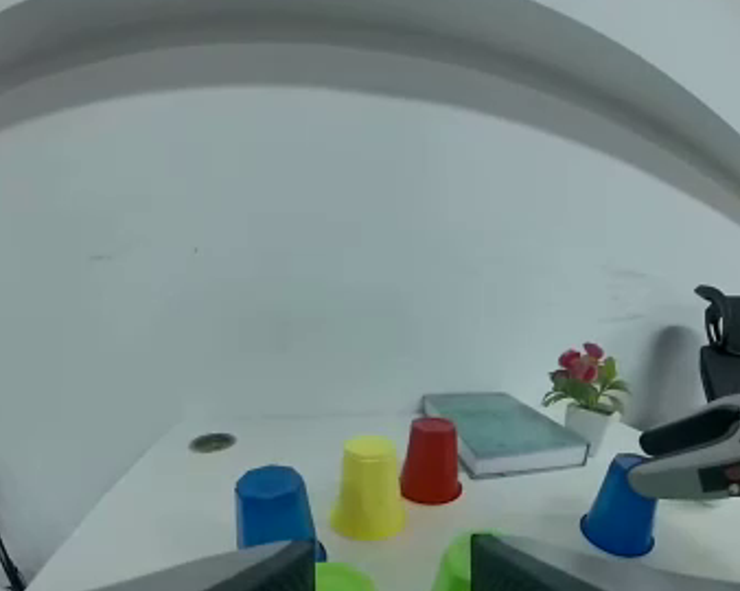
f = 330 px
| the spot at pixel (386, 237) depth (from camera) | 0.567 metres |
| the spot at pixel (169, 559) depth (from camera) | 0.192 metres |
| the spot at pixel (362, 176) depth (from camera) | 0.561 metres |
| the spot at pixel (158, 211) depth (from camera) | 0.509 metres |
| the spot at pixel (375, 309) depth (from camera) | 0.562 metres |
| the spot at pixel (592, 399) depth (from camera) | 0.382 metres |
